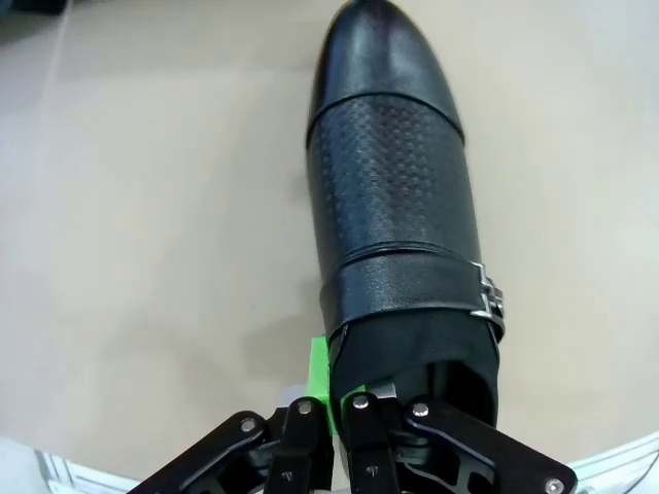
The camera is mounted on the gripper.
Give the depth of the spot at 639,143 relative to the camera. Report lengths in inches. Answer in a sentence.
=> Relative to the camera, the spot at 639,143 sits at a depth of 8.2 inches.
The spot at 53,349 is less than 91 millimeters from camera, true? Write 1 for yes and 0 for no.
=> 0
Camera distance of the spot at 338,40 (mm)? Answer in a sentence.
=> The spot at 338,40 has a depth from the camera of 168 millimeters.
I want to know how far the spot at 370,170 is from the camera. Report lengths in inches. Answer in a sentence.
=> The spot at 370,170 sits 5.8 inches from the camera.
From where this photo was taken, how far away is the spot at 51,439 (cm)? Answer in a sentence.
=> Relative to the camera, the spot at 51,439 sits at a depth of 23.1 centimeters.
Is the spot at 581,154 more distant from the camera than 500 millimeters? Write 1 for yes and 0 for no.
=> 0
